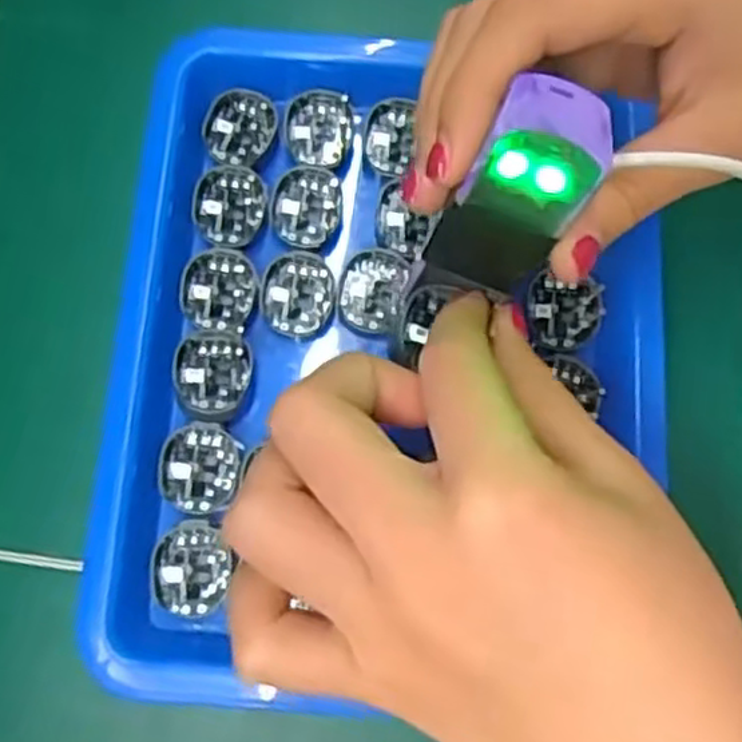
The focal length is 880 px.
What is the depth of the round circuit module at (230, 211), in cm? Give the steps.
Edge pixels: (230, 165), (230, 248)
True size: about 2.9 cm
Size in the image = 248 - 165 = 83 px
Depth = focal length * true size / size in the image = 880 * 2.9 / 83 = 30.7 cm
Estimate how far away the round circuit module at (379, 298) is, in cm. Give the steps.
Edge pixels: (388, 251), (355, 333)
True size: about 3.0 cm
Size in the image = sqrt((388 - 355)^2 + (333 - 251)^2) = 88 px
Depth = focal length * true size / size in the image = 880 * 3.0 / 88 = 30.0 cm
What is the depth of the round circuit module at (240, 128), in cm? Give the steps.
Edge pixels: (242, 89), (242, 166)
True size: about 2.7 cm
Size in the image = 166 - 89 = 77 px
Depth = focal length * true size / size in the image = 880 * 2.7 / 77 = 30.9 cm
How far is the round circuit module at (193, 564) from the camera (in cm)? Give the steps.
Edge pixels: (194, 519), (194, 620)
True size: about 3.2 cm
Size in the image = 620 - 519 = 101 px
Depth = focal length * true size / size in the image = 880 * 3.2 / 101 = 27.9 cm
